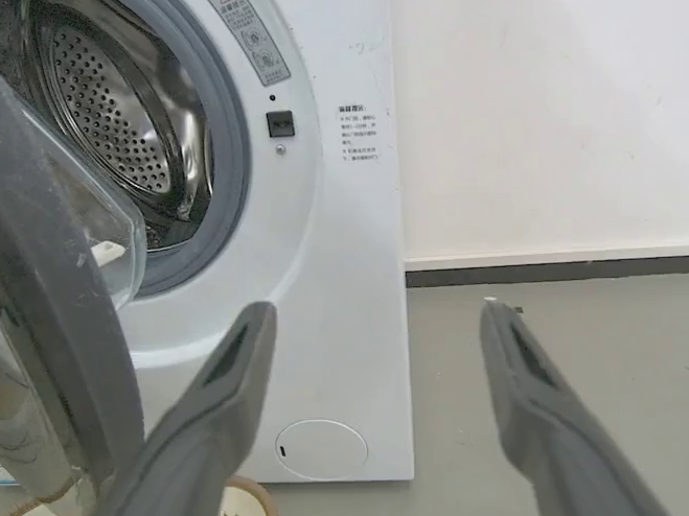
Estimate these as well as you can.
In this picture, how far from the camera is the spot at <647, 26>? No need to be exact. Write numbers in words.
eighty-five centimetres

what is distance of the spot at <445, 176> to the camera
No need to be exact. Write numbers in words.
ninety-nine centimetres

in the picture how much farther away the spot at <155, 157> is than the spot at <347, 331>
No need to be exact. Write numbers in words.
thirty-six centimetres

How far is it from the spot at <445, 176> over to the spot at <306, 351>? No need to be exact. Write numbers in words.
fifty-six centimetres

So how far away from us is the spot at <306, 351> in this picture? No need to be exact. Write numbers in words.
fifty-six centimetres

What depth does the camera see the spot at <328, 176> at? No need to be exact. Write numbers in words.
forty-six centimetres

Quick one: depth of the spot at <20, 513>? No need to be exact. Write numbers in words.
fifty-two centimetres

